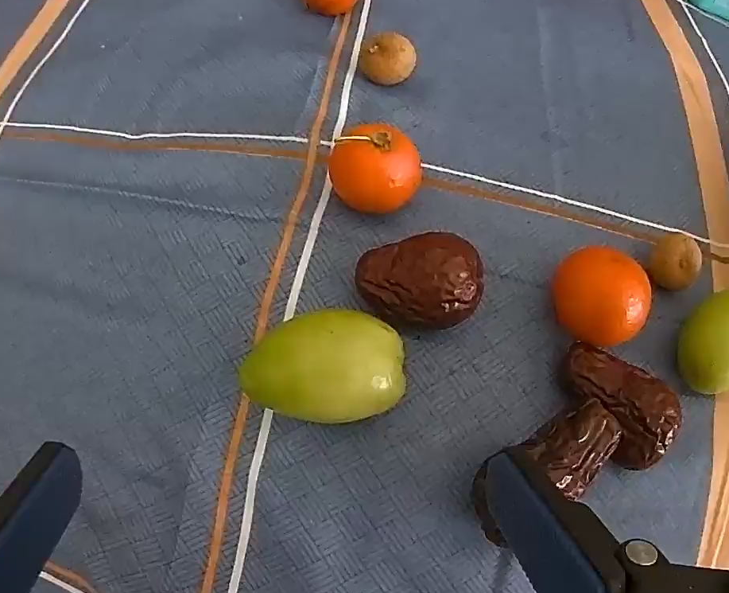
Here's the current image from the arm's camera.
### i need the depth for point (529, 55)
Approximately 9.1 in

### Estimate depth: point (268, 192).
Approximately 7.9 in

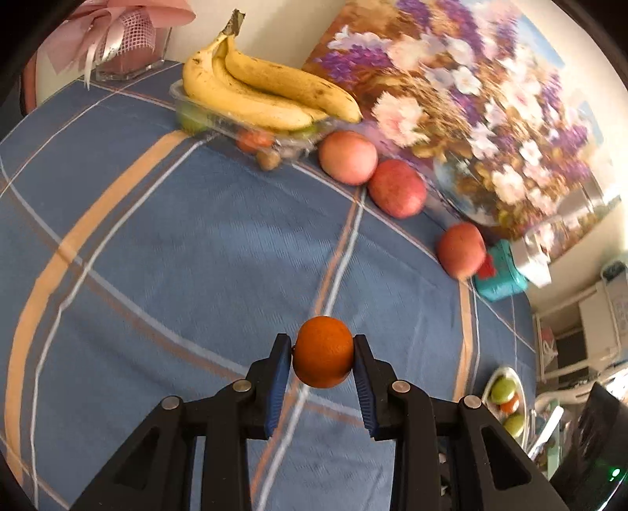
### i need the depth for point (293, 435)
Approximately 6.0 in

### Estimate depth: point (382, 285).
Approximately 9.6 in

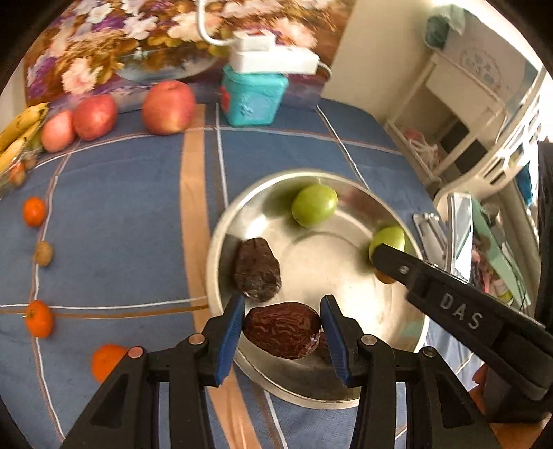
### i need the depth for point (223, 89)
Approximately 9.4 in

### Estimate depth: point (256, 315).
Approximately 4.3 in

